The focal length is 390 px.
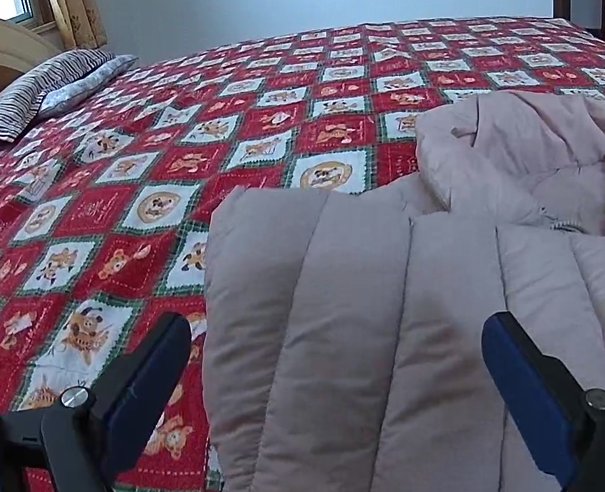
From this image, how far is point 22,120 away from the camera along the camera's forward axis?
34.27 inches

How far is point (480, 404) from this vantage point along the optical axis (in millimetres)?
129

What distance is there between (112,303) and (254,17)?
2.004 metres

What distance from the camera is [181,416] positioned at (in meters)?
0.220

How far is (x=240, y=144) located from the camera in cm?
50.6

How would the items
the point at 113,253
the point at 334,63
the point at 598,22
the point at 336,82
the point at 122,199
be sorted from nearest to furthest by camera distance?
the point at 113,253 → the point at 122,199 → the point at 336,82 → the point at 334,63 → the point at 598,22

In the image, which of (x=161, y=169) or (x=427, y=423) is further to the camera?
(x=161, y=169)

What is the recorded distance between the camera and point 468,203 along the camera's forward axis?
0.230 m

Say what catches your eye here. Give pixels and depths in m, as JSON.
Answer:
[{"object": "striped pillow", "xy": [44, 85], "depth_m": 0.970}, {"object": "red checked cartoon quilt", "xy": [216, 161], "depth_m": 0.480}]

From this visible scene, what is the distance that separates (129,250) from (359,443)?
312 mm

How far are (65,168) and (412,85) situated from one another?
0.571 m

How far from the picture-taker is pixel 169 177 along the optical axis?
46.4 cm

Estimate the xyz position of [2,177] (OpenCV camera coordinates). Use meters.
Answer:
(-0.641, -0.122, 0.648)

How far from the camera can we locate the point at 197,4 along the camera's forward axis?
1.819 metres

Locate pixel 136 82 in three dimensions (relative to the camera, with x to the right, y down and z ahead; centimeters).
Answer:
(-51.3, -48.0, 104.5)

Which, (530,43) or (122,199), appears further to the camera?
(530,43)

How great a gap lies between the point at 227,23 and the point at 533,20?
1.598m

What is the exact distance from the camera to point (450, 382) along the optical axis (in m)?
0.135
